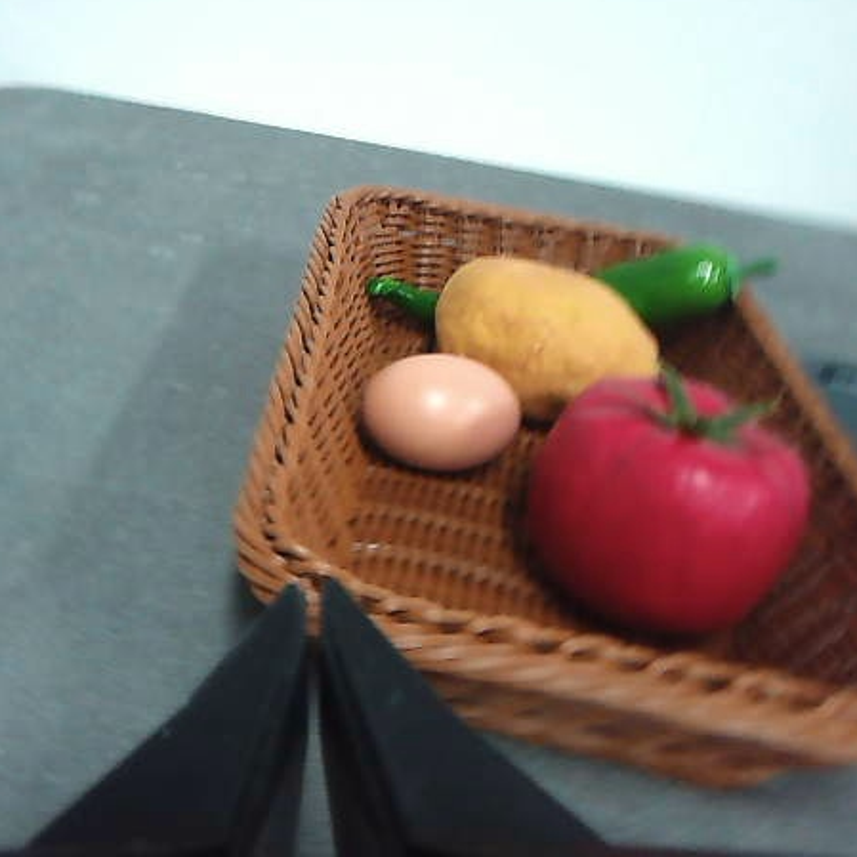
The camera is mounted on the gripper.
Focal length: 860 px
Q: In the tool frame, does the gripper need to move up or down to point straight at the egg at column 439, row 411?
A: Down
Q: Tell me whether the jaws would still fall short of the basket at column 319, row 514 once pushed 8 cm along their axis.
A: Yes
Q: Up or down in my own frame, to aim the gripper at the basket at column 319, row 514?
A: Down
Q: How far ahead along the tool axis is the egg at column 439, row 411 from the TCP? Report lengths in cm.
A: Roughly 18.2 cm
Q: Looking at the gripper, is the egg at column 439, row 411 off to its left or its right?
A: Right
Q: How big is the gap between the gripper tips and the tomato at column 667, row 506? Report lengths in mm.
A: Roughly 153 mm
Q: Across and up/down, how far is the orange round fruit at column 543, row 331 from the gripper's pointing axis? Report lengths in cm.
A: Right by 8.8 cm, down by 2.2 cm
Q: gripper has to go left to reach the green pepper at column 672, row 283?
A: No
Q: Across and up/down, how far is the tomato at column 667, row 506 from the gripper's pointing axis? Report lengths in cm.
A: Right by 9.7 cm, down by 4.2 cm
